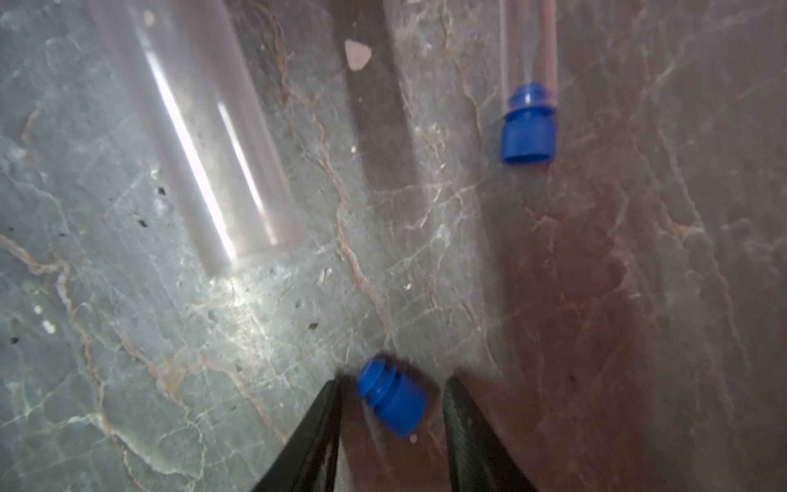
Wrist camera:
**If you flipped this picture across its horizontal axis, on which side of the blue stopper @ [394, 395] would the test tube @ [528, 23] be: left or right? Return JSON.**
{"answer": "right"}

**If the photo is rotated 90 degrees clockwise, which ends up farther left: the test tube or the blue stopper? Return JSON.**
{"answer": "the blue stopper"}

**Between saying the test tube is on the photo's right and saying it is on the photo's left, which is accurate, the second or the first? Return JSON.**
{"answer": "the first"}

**If a loop walks image rows from top to bottom, which of the blue stopper or the test tube does it hit first? Return JSON.**
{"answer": "the test tube"}

